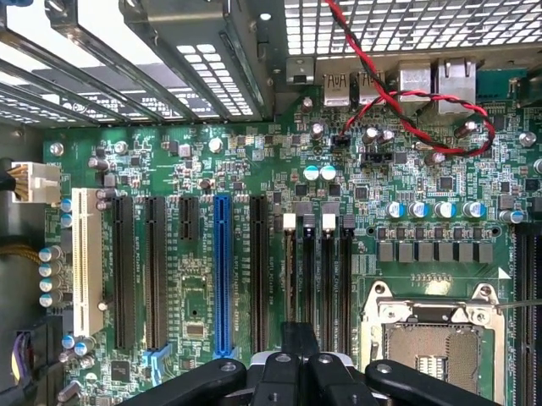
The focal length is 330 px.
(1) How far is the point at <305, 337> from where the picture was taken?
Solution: 13.2cm
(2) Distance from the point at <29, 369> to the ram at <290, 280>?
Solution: 14.4cm
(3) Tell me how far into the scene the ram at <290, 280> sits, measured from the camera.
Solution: 18.9cm
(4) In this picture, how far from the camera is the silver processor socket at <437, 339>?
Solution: 18.3cm
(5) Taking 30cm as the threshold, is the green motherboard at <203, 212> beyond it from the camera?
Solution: No
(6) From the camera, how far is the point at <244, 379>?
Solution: 10.0cm
